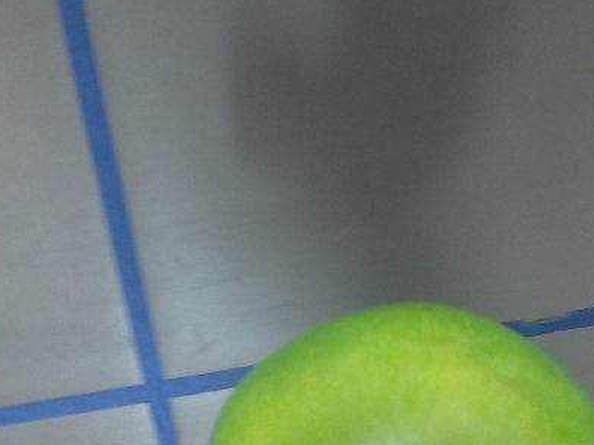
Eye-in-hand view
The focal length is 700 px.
- What depth would a depth sensor at the camera report for point <101, 134>? I need it in cm. A rough figure will do. Don't use digits.
- Thirty centimetres.
- What's the camera depth reading for point <51, 57>? I need it in cm. A rough figure will do. Don't use digits.
- Twenty-nine centimetres.
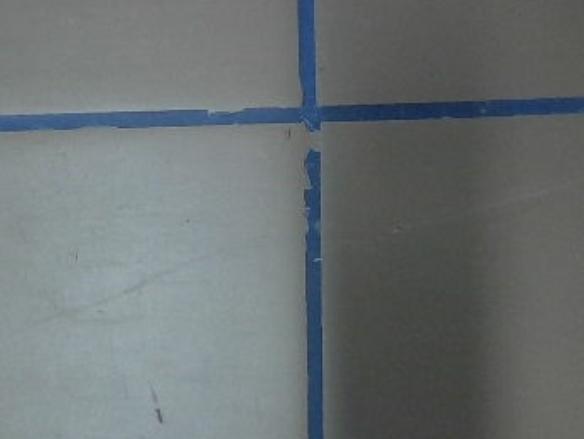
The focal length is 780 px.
- What depth would a depth sensor at the camera report for point <9, 220>? I need it in cm. A rough figure will do. Don't use digits.
- Forty-nine centimetres.
- What's the camera depth reading for point <421, 56>? I need it in cm. A rough figure will do. Don't use digits.
- Forty-eight centimetres.
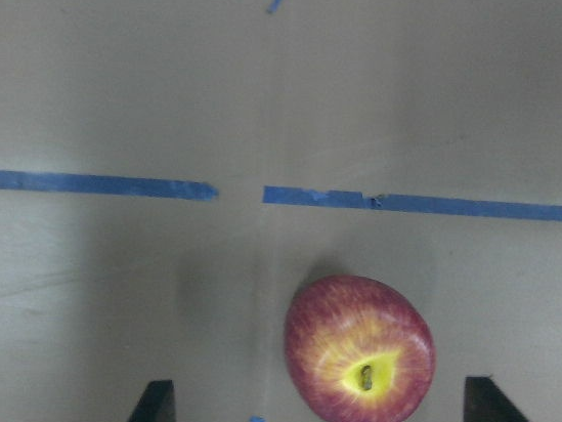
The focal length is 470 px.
- What depth would a depth sensor at the camera report for point <359, 257>? I need it in cm. A rough figure will do. Don't use digits.
- Twenty-nine centimetres.
- What's the camera depth reading for point <46, 234>? I need it in cm. A rough figure will do. Don't use digits.
- Twenty-six centimetres.
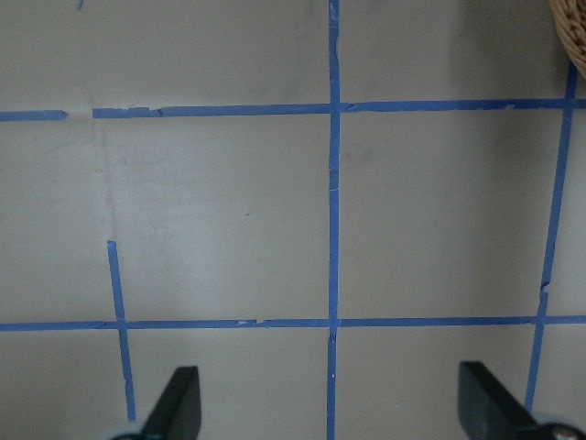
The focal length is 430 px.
- What depth would a depth sensor at the camera report for point <321, 275>? I need it in cm. A rough figure will do. Don't use digits.
- Forty-eight centimetres.
- What's the camera depth reading for point <22, 184>? I need it in cm. A rough figure will do. Don't use digits.
- Forty-six centimetres.
